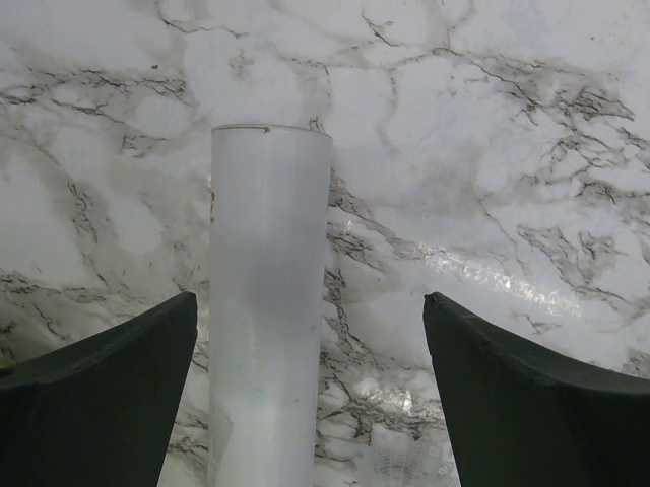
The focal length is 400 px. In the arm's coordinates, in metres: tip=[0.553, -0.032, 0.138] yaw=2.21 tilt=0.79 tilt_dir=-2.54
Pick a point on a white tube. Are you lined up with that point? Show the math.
White tube: pixel (269, 167)
Where the gripper would land if it went straight down: (311, 274)
Offset right in the image ≈ -0.019 m
Offset up in the image ≈ 0.053 m
Image right, in the arm's axes = (cos(yaw), sin(yaw)) = (cos(2.21), sin(2.21)) = (-0.597, 0.803)
Image up, in the arm's axes = (-sin(yaw), cos(yaw)) = (-0.803, -0.597)
Move = offset right × image right + offset up × image up = -0.019 × (-0.597, 0.803) + 0.053 × (-0.803, -0.597) = (-0.031, -0.047) m
New position = tip + move = (0.553, -0.032) + (-0.031, -0.047) = (0.522, -0.079) m
Distance to move = √((-0.031)² + (-0.047)²) = 0.056 m
Lined up (within 0.02 m)? 0.056 ≥ 0.02, so no
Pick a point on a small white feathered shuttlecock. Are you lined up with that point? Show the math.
Small white feathered shuttlecock: pixel (396, 461)
Where the gripper would land if it went straight down: (311, 274)
Offset right in the image ≈ 0.058 m
Offset up in the image ≈ -0.145 m
Image right, in the arm's axes = (cos(yaw), sin(yaw)) = (cos(2.21), sin(2.21)) = (-0.597, 0.803)
Image up, in the arm's axes = (-sin(yaw), cos(yaw)) = (-0.803, -0.597)
Move = offset right × image right + offset up × image up = 0.058 × (-0.597, 0.803) + (-0.145) × (-0.803, -0.597) = (0.082, 0.133) m
New position = tip + move = (0.553, -0.032) + (0.082, 0.133) = (0.635, 0.101) m
Distance to move = √(0.082² + 0.133²) = 0.156 m
Lined up (within 0.02 m)? 0.156 ≥ 0.02, so no
